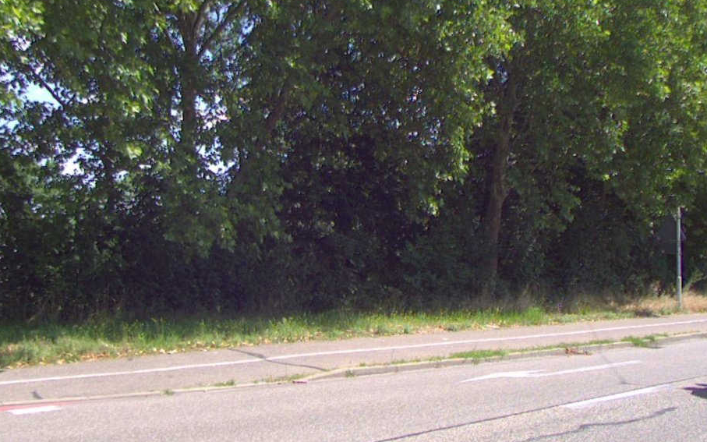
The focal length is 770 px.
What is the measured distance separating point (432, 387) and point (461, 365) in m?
2.62

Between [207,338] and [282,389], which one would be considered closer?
[282,389]

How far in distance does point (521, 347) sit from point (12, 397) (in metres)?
9.45

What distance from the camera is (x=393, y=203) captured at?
28.1m

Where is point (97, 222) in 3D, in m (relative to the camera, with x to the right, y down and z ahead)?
(-6.14, 0.02, 18.03)

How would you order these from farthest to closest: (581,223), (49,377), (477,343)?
(581,223)
(477,343)
(49,377)

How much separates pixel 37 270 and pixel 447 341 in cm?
890

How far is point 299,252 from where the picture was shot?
22.6 meters

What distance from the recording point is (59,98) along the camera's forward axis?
1810cm

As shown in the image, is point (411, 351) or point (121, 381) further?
point (411, 351)

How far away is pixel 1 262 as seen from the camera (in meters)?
16.3

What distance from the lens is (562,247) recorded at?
33038 mm

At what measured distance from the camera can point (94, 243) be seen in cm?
1744

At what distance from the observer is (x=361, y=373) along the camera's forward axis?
1140 cm

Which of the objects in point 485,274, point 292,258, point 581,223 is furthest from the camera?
point 581,223

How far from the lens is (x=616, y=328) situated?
64.8 ft

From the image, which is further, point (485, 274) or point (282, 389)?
point (485, 274)

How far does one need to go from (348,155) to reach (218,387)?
1774cm

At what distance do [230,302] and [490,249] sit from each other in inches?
389

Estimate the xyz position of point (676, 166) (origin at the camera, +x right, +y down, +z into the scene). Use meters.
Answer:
(10.95, -1.73, 28.21)

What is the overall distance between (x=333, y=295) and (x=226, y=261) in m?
3.55

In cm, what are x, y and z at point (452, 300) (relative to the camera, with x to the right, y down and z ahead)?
(298, 238, 2422)

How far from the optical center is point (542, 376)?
11329 mm
